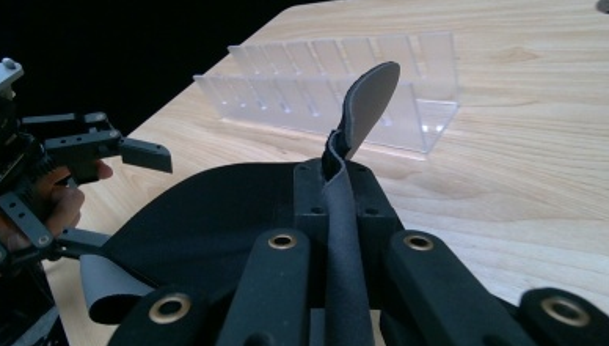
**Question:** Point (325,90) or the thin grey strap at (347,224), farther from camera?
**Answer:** Point (325,90).

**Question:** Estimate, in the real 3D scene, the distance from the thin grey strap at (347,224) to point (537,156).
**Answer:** 21.0 centimeters.

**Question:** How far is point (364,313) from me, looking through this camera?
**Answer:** 7.1 centimeters.

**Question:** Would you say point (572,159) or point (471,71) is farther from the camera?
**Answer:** Point (471,71).

